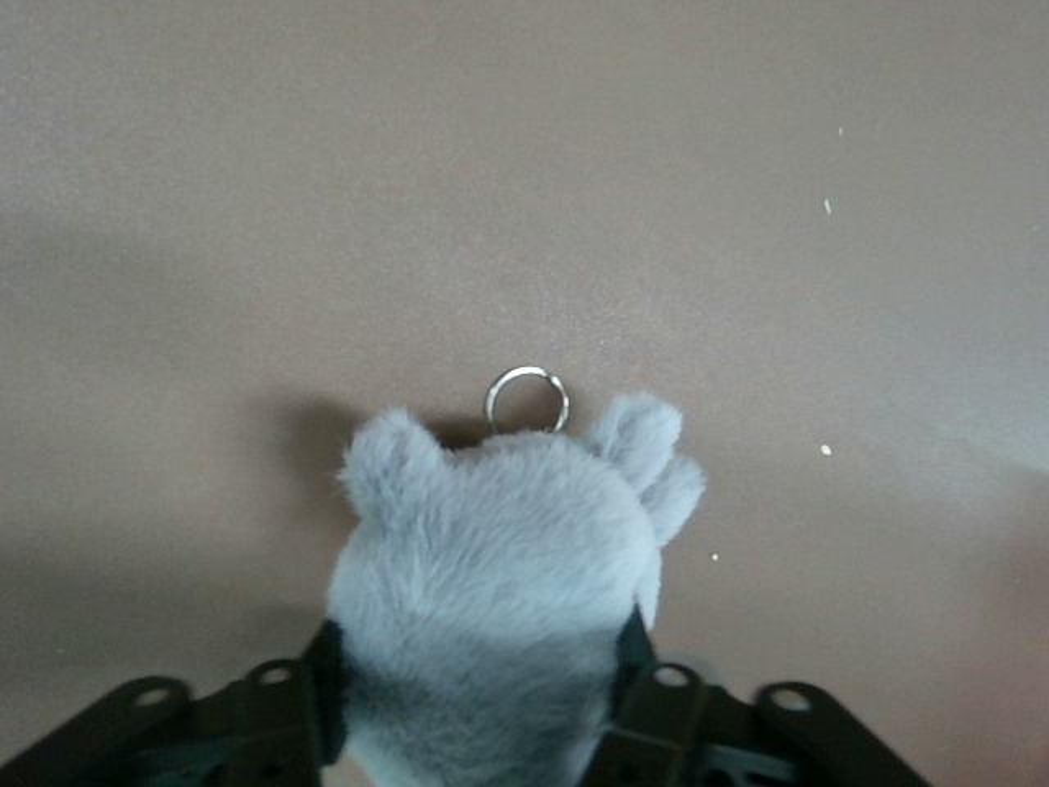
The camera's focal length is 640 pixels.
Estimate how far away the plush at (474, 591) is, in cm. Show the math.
Physical span ≈ 7.0 cm
Edge pixels: (330, 591), (658, 591)
Span in pixels = 658 − 330 = 328 px
Distance = focal length × physical span / span in pixels = 640 × 7.0 / 328 = 13.7 cm
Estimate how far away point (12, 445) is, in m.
0.133
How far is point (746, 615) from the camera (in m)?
0.217
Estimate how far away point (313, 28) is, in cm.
14.2
